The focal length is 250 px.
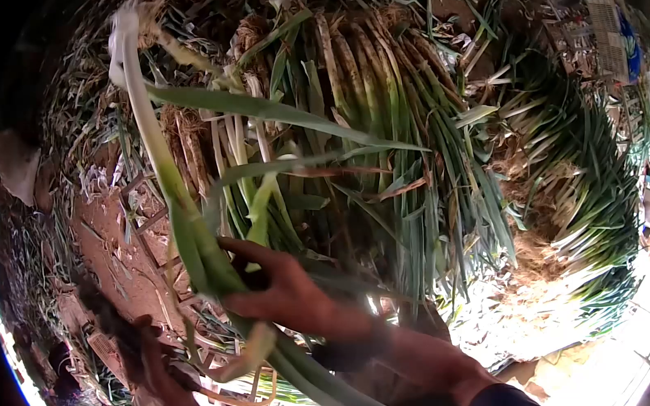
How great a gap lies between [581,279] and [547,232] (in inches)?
18.77

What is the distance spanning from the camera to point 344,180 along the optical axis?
0.64 m

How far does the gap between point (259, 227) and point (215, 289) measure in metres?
0.18

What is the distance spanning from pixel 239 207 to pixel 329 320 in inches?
19.87

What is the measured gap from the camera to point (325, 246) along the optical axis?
65.4cm

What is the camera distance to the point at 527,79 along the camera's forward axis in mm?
921

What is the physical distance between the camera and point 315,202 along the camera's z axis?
2.079ft

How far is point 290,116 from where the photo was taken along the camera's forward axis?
42.8cm

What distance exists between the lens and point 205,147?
2.319 feet

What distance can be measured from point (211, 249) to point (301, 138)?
1.484 ft

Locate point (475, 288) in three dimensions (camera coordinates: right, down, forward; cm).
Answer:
(84.1, 49.2, 117.9)

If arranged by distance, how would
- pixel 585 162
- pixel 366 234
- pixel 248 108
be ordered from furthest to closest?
1. pixel 585 162
2. pixel 366 234
3. pixel 248 108

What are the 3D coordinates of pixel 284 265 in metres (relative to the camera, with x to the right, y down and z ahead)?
(-0.043, 0.063, 0.250)

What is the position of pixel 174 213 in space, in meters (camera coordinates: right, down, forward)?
(-0.155, 0.010, 0.225)

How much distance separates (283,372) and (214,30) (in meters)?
1.18

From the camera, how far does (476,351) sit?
4.234ft

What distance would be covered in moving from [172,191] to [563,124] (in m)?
1.55

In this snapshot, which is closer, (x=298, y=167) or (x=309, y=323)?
(x=309, y=323)

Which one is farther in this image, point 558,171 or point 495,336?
point 495,336

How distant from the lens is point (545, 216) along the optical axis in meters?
0.89

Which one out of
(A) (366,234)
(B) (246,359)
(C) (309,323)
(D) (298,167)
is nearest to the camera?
(B) (246,359)

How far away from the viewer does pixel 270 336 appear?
0.22 meters
